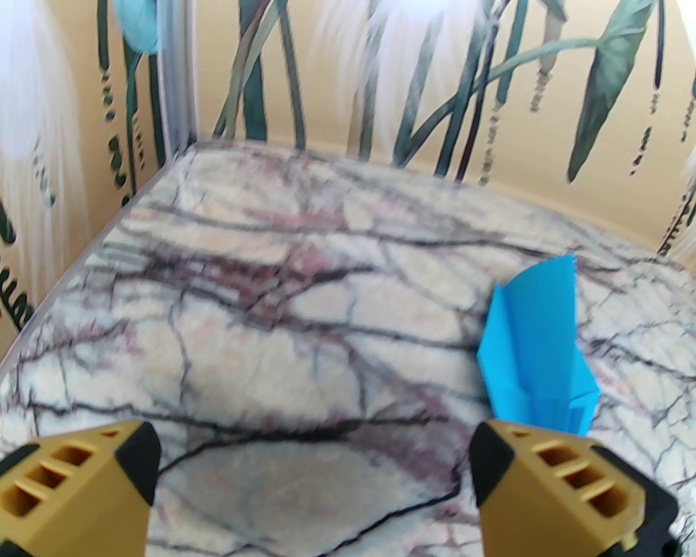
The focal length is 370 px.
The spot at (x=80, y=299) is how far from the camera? ~0.225 meters
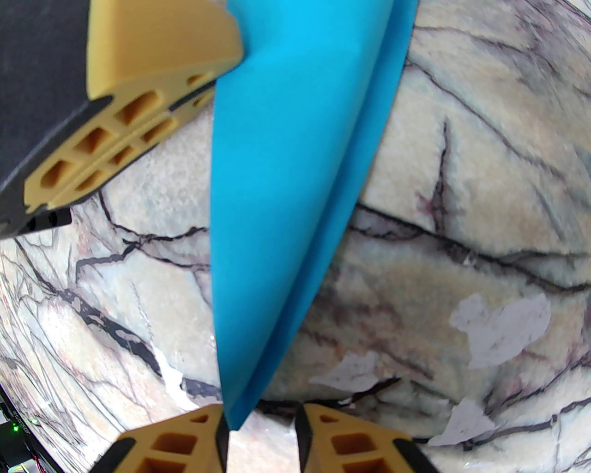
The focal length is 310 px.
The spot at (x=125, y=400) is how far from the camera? ~0.129 meters
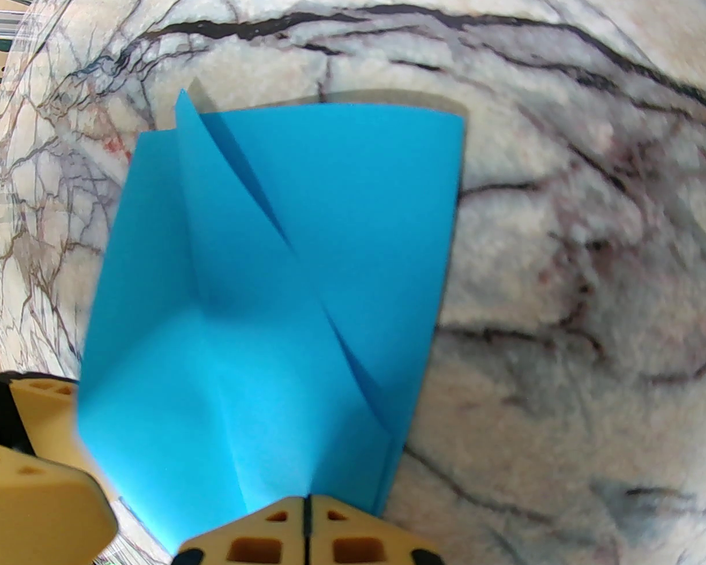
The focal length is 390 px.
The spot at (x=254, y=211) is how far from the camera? ~0.083 meters
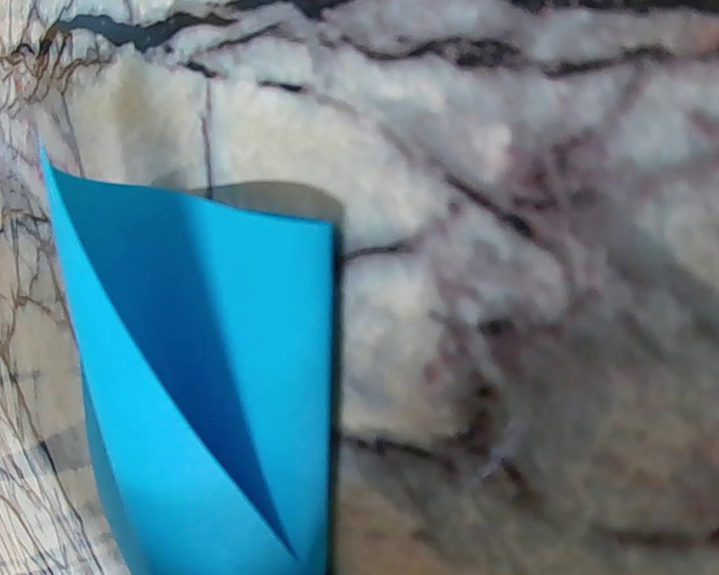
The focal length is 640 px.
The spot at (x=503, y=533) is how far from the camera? ~0.071 meters
